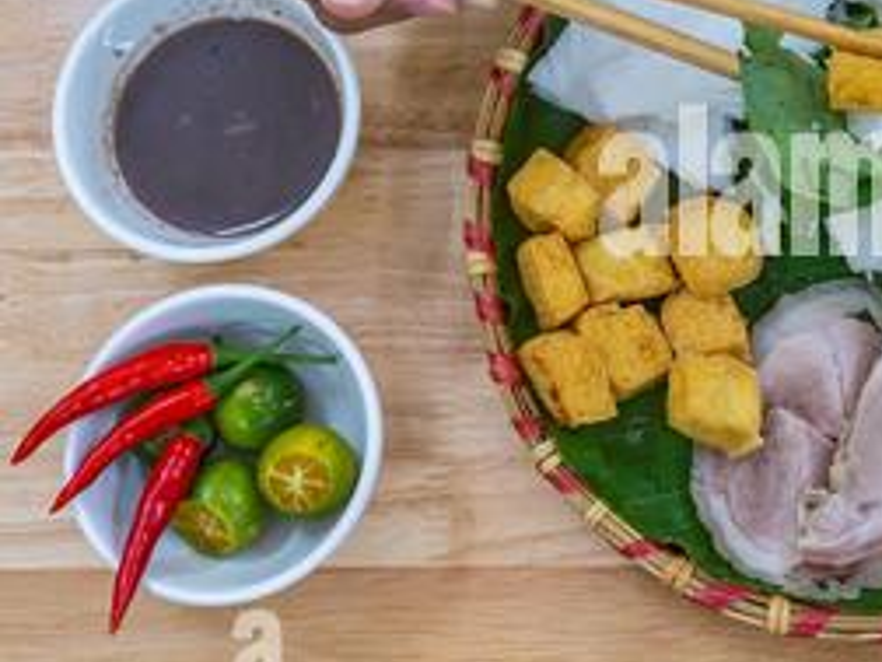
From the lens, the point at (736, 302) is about 81.1 centimeters away.
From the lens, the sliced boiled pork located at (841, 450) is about 79.6 centimeters away.
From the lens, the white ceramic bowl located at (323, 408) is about 79.5 centimeters away.
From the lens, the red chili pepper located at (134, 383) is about 77.1 centimeters away.
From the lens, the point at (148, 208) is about 79.3 centimeters away.
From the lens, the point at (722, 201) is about 79.8 centimeters away.
